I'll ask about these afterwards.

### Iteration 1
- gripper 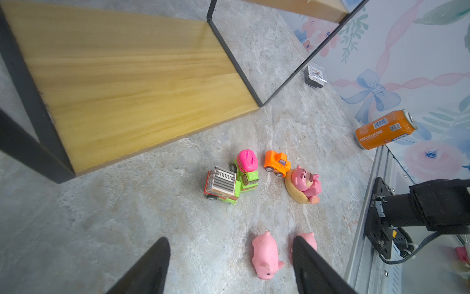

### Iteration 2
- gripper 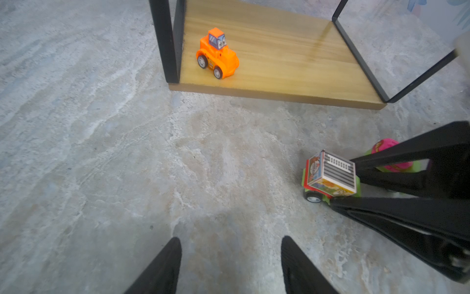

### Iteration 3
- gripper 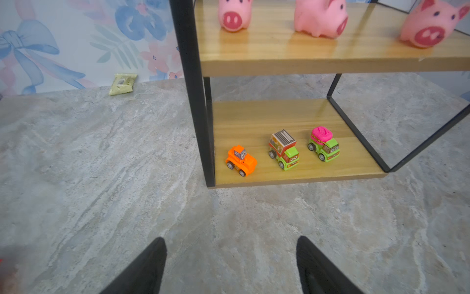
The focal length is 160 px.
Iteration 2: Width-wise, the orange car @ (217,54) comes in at 1.5 inches.
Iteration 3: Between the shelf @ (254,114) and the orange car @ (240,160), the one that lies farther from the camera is the shelf.
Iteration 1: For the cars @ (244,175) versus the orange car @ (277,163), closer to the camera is the cars.
